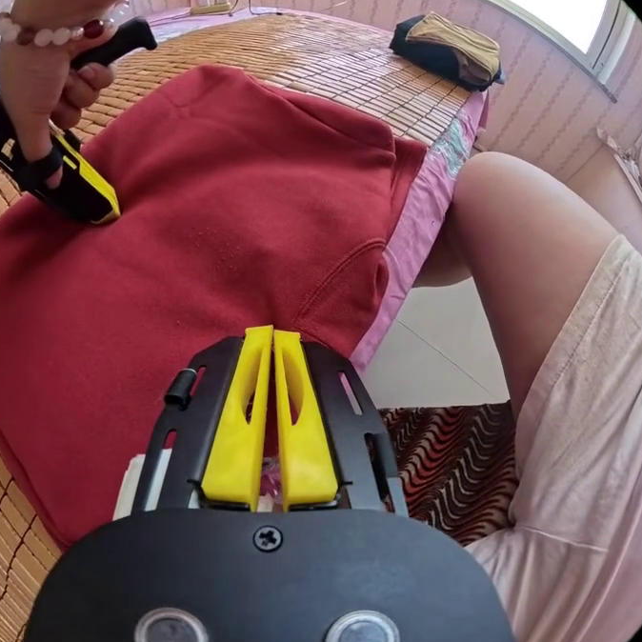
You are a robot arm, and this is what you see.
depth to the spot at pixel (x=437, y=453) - 30.3 cm
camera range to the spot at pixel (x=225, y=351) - 9.9 cm
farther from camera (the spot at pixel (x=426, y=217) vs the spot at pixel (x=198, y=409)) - the spot at pixel (x=426, y=217)
